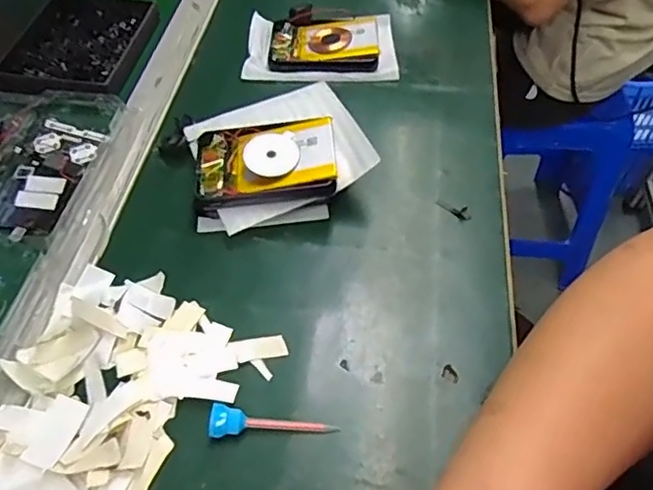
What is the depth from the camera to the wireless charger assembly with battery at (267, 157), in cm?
43.8
